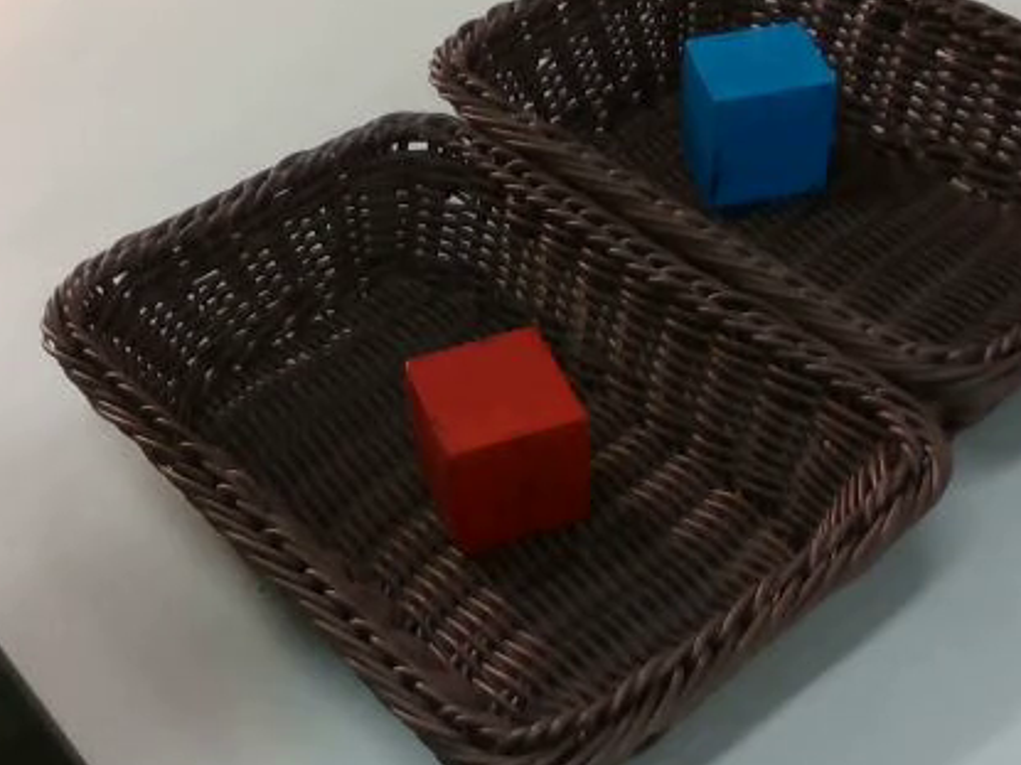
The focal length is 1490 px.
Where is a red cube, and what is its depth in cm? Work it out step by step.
Position in the image: (500, 436)
Opposite edges: (477, 344), (531, 535)
Apparent span = sqrt((531 - 477)^2 + (535 - 344)^2) = 198 px
Real span: about 6.8 cm
Distance from the camera = focal length * real span / apparent span = 1490 * 6.8 / 198 = 51.2 cm
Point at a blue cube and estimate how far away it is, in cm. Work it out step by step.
Position in the image: (761, 114)
Opposite edges: (746, 27), (772, 204)
Apparent span = sqrt((772 - 746)^2 + (204 - 27)^2) = 179 px
Real span: about 7.1 cm
Distance from the camera = focal length * real span / apparent span = 1490 * 7.1 / 179 = 59.1 cm
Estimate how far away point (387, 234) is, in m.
0.61
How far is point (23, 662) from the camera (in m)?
0.51
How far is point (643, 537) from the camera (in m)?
0.51
